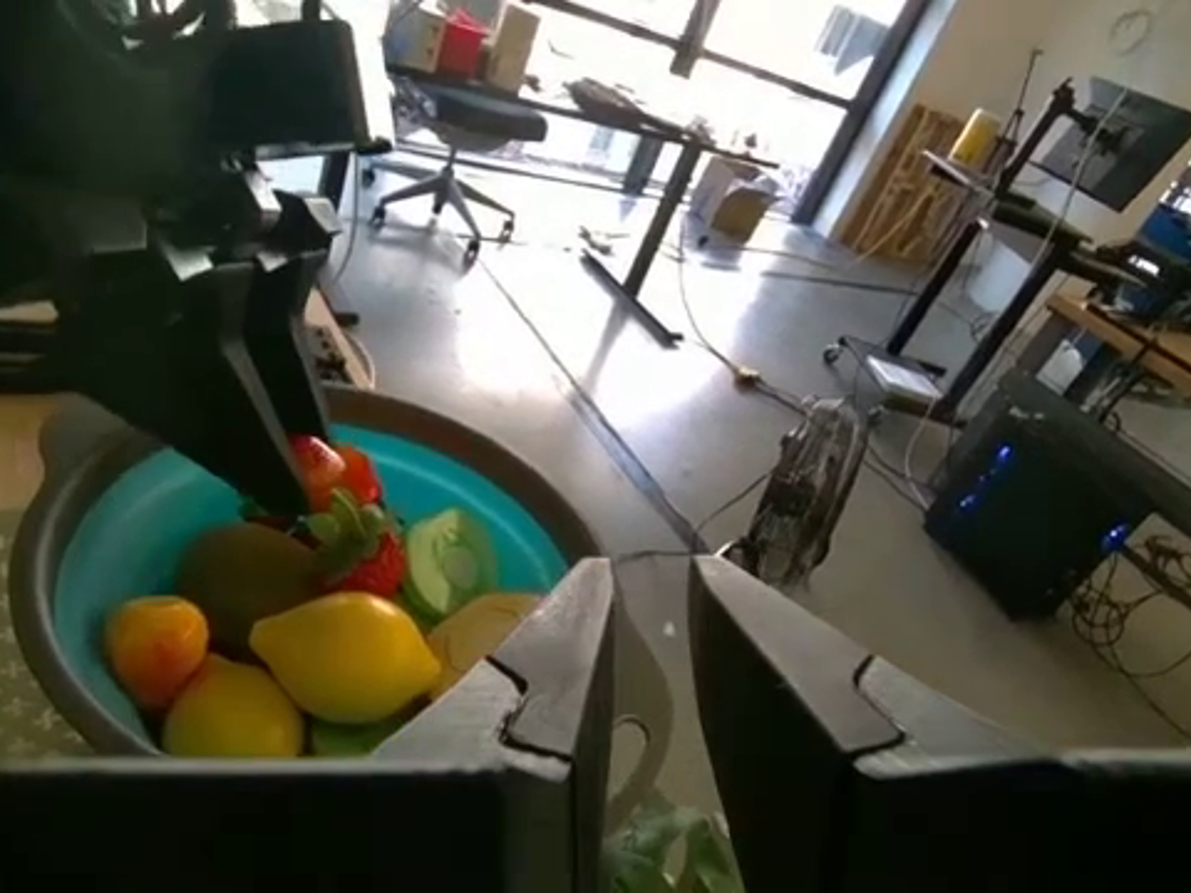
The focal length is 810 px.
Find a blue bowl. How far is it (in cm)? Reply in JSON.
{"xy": [115, 519], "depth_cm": 27.3}
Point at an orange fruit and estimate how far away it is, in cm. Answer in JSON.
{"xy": [155, 623], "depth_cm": 24.7}
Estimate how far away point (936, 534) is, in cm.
288.5
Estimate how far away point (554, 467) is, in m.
2.336
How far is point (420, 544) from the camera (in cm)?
32.1
